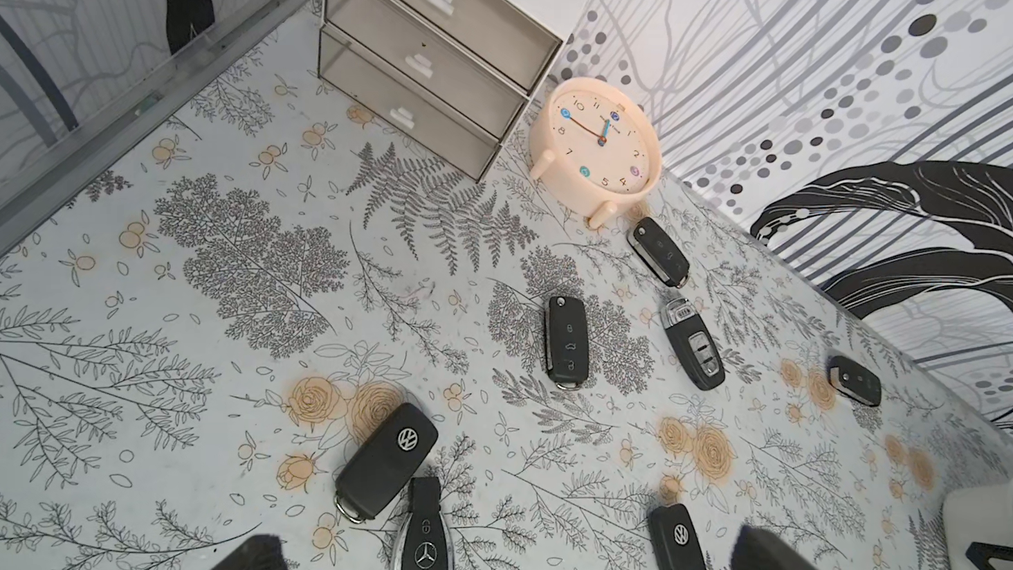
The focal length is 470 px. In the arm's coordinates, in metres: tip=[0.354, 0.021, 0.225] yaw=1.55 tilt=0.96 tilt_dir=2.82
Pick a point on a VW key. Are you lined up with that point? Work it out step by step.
VW key: pixel (679, 556)
Spot straight below the gripper: (355, 528)
Error right in the picture ≈ 0.226 m
Error up in the picture ≈ -0.018 m
Picture right, in the arm's axes = (cos(yaw), sin(yaw)) = (cos(1.55), sin(1.55)) = (0.021, 1.000)
Picture up, in the arm's axes = (-sin(yaw), cos(yaw)) = (-1.000, 0.021)
Move = error right * picture right + error up * picture up = 0.226 * (0.021, 1.000) + (-0.018) * (-1.000, 0.021) = (0.023, 0.226) m
Goal = tip + move = (0.354, 0.021) + (0.023, 0.226) = (0.377, 0.247) m
Distance to move = sqrt(0.023^2 + 0.226^2) = 0.227 m
Lined up (within 0.02 m)? 0.227 >= 0.02, so no
